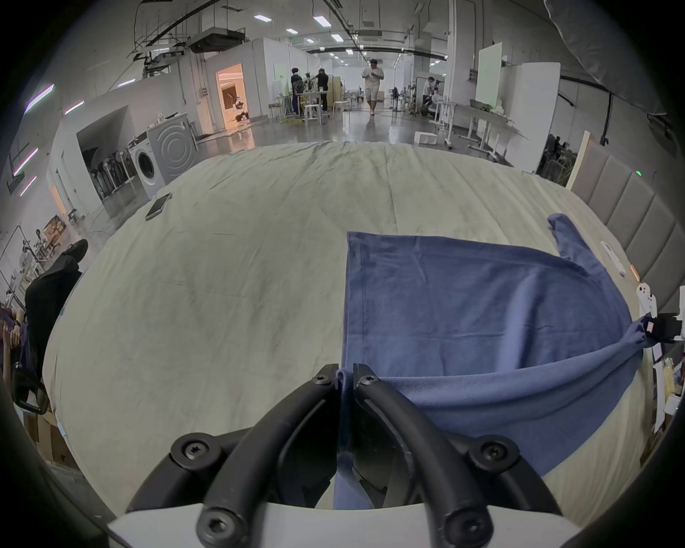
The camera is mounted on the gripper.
[INFO] the spot at (417, 133) farther than the spot at (401, 272) by: 2153 millimetres
[INFO] range to the spot at (369, 359): 182 millimetres
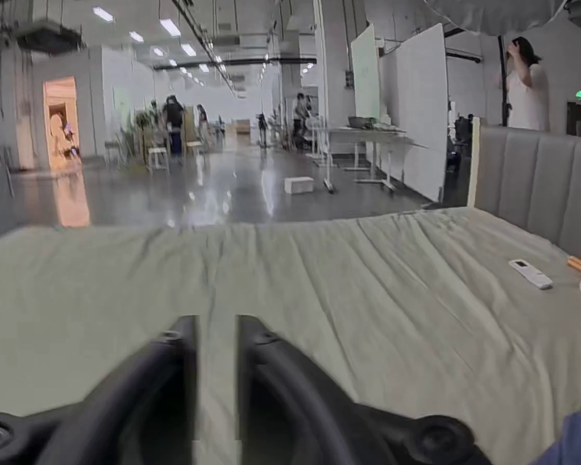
[INFO] the spot at (142, 57) farther than the spot at (392, 328) by: 5871 millimetres
[INFO] range to the spot at (197, 207): 2961 millimetres
